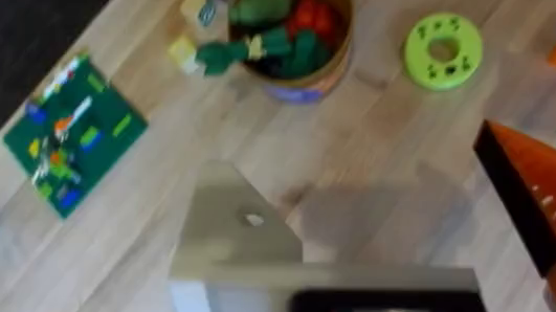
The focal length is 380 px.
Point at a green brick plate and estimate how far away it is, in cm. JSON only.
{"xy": [71, 135], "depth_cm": 52.7}
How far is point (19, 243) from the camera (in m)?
0.502
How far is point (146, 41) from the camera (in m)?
0.557
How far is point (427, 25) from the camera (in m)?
0.469
